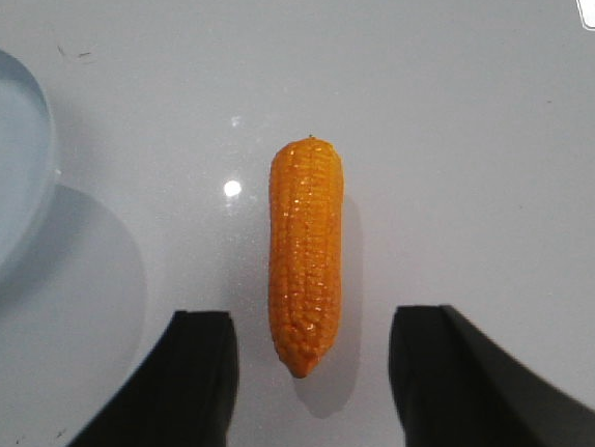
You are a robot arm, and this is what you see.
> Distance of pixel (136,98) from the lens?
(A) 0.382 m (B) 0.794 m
A
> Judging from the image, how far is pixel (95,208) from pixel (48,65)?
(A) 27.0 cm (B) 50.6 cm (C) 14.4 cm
C
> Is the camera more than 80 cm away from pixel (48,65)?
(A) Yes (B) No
B
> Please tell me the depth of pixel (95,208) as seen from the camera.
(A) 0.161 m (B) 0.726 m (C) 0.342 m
C
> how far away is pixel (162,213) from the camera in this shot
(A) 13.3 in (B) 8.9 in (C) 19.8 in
A
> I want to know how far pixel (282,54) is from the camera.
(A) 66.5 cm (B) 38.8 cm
B
